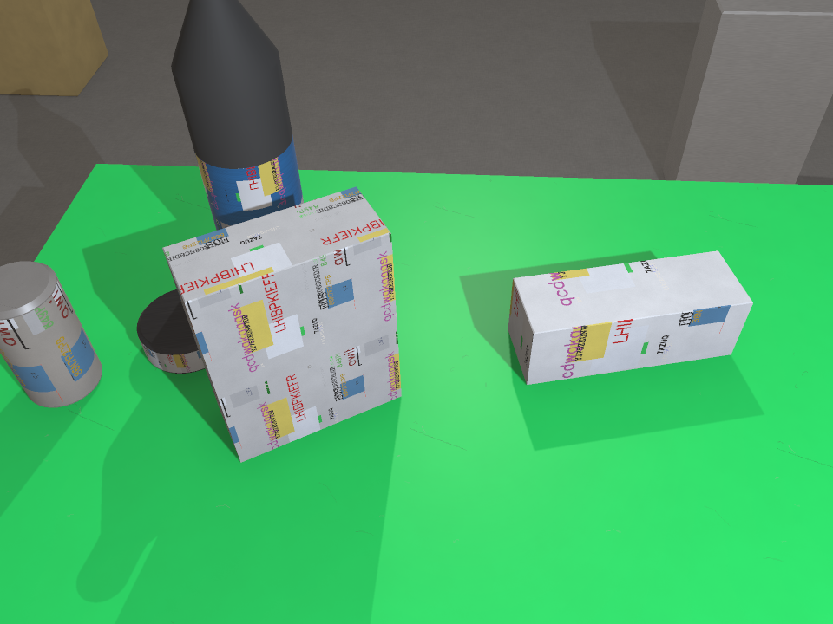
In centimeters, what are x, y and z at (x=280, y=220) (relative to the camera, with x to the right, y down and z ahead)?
(-9.8, -6.6, 54.1)

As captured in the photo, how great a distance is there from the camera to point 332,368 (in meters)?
0.60

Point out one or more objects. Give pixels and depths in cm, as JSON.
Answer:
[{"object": "can", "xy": [44, 336], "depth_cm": 60.6}]

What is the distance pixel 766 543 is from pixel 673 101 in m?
1.82

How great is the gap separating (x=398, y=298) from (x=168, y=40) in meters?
2.09

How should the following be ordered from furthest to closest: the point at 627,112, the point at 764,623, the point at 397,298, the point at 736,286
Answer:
the point at 627,112, the point at 397,298, the point at 736,286, the point at 764,623

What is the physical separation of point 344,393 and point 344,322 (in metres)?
0.08

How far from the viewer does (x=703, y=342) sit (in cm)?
66.9

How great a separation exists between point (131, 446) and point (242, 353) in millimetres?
174

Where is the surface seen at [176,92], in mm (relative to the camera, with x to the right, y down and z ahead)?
(-714, -655, 2239)

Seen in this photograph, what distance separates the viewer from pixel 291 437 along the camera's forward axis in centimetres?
63.0

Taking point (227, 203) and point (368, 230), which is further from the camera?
point (227, 203)

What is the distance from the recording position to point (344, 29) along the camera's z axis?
98.28 inches

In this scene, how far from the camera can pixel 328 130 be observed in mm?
2078

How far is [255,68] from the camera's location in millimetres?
596

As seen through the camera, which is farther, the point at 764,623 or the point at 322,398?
the point at 322,398

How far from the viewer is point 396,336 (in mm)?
607

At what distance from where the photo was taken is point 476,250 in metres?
0.80
